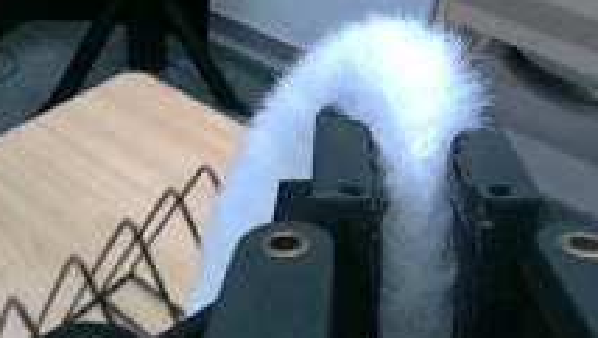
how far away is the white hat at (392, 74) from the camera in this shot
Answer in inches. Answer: about 4.4 in
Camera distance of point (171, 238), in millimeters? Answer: about 552 mm
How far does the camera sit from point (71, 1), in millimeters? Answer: about 1740 mm
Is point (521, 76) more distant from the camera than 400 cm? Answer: no
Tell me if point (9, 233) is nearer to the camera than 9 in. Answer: no
